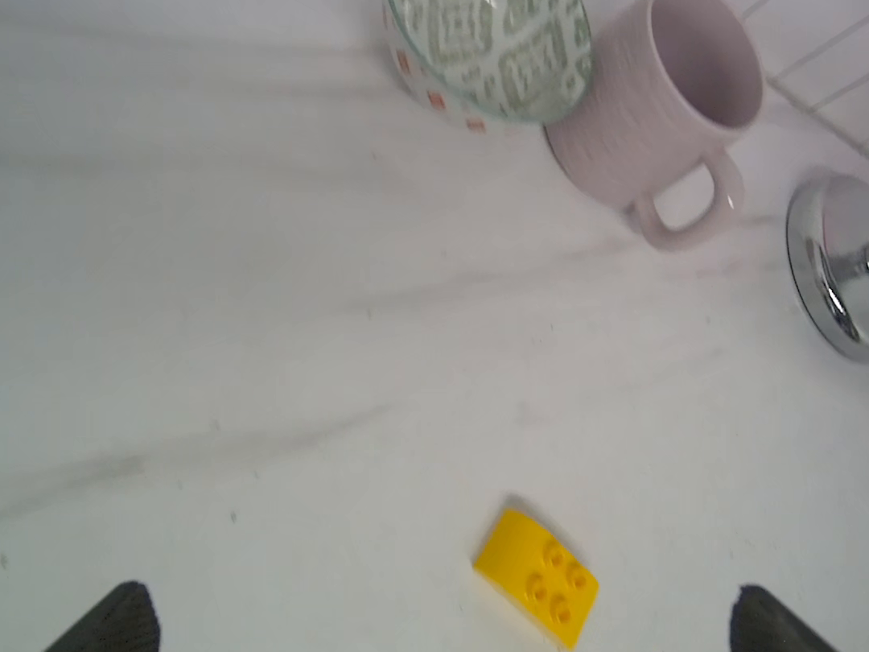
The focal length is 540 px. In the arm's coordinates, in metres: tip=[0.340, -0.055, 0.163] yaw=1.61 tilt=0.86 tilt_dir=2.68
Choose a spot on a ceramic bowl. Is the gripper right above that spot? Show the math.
Ceramic bowl: pixel (488, 31)
Spot straight below the gripper: (270, 523)
Error right in the image ≈ 0.097 m
Error up in the image ≈ 0.243 m
Image right, in the arm's axes = (cos(yaw), sin(yaw)) = (cos(1.61), sin(1.61)) = (-0.039, 0.999)
Image up, in the arm's axes = (-sin(yaw), cos(yaw)) = (-0.999, -0.039)
Move = error right × image right + error up × image up = 0.097 × (-0.039, 0.999) + 0.243 × (-0.999, -0.039) = (-0.247, 0.087) m
New position = tip + move = (0.340, -0.055) + (-0.247, 0.087) = (0.093, 0.032) m
Distance to move = √((-0.247)² + 0.087²) = 0.262 m
Lined up (within 0.02 m)? 0.262 ≥ 0.02, so no
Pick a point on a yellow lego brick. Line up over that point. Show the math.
Yellow lego brick: pixel (525, 561)
Spot straight below the gripper: (270, 523)
Error right in the image ≈ 0.113 m
Error up in the image ≈ -0.019 m
Image right, in the arm's axes = (cos(yaw), sin(yaw)) = (cos(1.61), sin(1.61)) = (-0.039, 0.999)
Image up, in the arm's axes = (-sin(yaw), cos(yaw)) = (-0.999, -0.039)
Move = error right × image right + error up × image up = 0.113 × (-0.039, 0.999) + (-0.019) × (-0.999, -0.039) = (0.015, 0.114) m
New position = tip + move = (0.340, -0.055) + (0.015, 0.114) = (0.355, 0.059) m
Distance to move = √(0.015² + 0.114²) = 0.115 m
Already lined up (within 0.02 m)? 0.115 ≥ 0.02, so no
